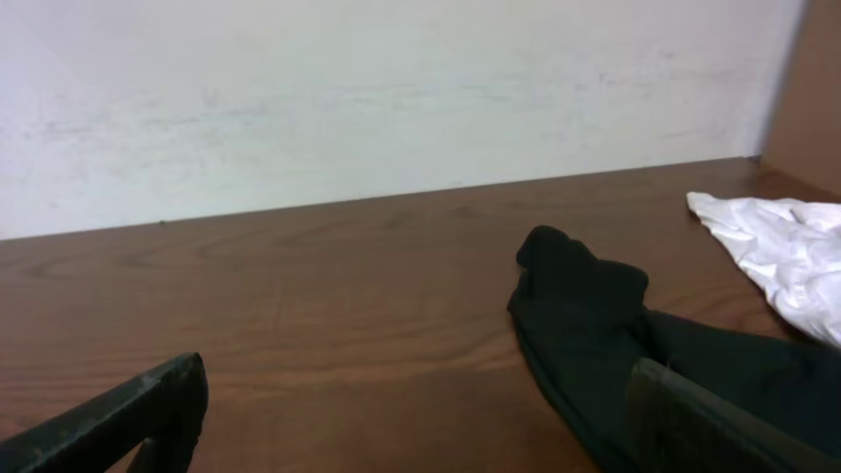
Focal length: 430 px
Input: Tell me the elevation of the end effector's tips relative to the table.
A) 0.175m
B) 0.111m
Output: A
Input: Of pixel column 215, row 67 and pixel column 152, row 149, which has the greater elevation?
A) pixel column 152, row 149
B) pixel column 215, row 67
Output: B
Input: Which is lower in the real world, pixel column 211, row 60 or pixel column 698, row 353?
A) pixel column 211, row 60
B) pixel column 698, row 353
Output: B
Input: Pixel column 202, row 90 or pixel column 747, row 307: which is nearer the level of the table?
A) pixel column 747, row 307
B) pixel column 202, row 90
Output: A
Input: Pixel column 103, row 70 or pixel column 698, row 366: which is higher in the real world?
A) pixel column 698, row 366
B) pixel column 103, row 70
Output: B
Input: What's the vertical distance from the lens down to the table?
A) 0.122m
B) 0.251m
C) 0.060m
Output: B
